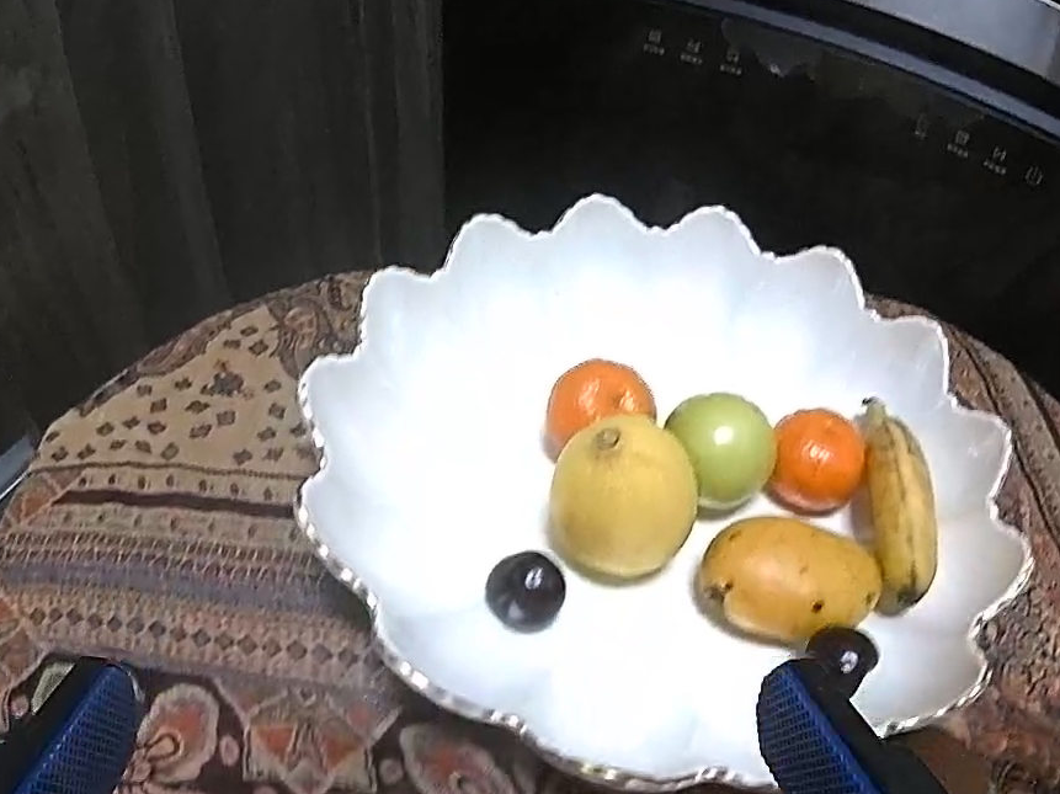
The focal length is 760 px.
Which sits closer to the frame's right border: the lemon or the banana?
The banana
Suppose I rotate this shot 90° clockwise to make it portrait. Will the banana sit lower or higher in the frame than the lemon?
Lower
